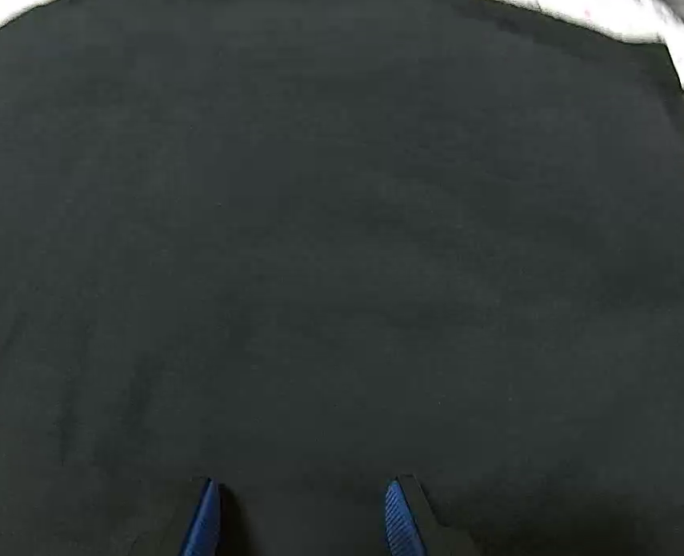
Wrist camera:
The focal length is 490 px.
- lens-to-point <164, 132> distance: 206 mm
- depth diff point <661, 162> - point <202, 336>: 56 mm
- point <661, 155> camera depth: 218 mm
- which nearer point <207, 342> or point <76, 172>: Point <207, 342>
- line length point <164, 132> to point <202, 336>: 103 mm
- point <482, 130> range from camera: 212 mm
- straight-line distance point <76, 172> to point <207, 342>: 108 mm
